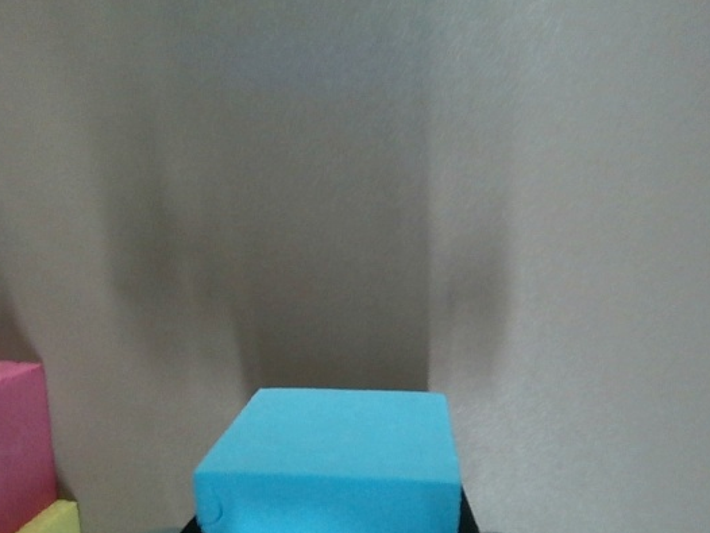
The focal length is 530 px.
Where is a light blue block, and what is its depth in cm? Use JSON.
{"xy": [327, 491], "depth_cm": 11.5}
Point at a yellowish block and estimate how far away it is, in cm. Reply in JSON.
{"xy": [54, 528], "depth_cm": 20.5}
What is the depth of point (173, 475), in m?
0.21
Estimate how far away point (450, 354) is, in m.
0.20
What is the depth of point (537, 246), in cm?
18.6
